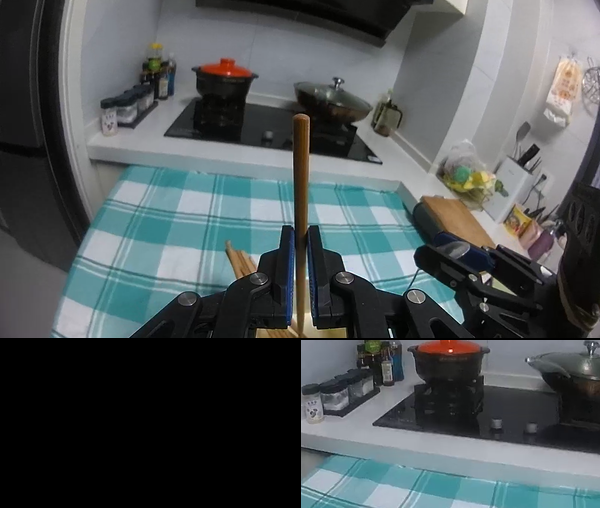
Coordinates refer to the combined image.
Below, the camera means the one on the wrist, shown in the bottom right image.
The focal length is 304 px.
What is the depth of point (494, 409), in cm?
87.5
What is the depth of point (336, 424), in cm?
86.0
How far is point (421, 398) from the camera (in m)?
0.899
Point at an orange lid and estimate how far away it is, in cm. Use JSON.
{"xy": [448, 346], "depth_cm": 84.2}
